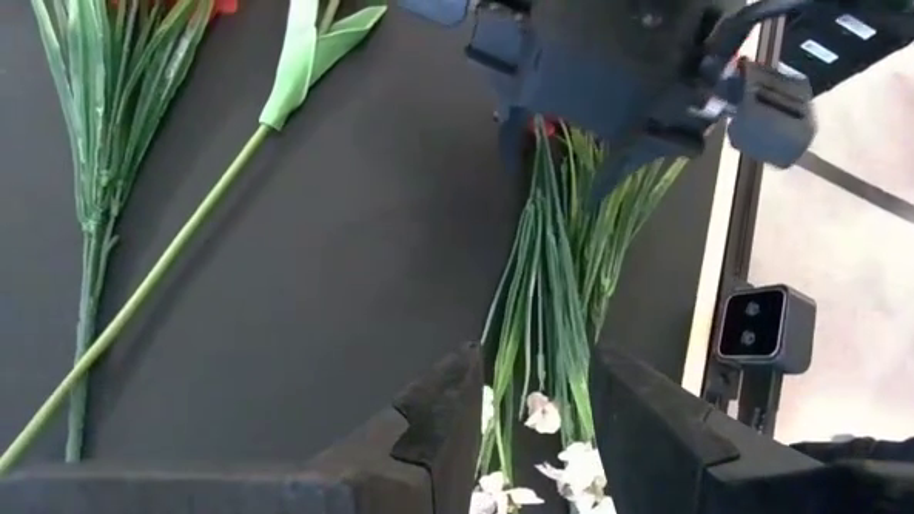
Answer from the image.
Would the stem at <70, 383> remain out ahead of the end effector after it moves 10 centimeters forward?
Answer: nope
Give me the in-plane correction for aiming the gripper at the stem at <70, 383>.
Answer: left 19.2 centimeters, down 5.7 centimeters
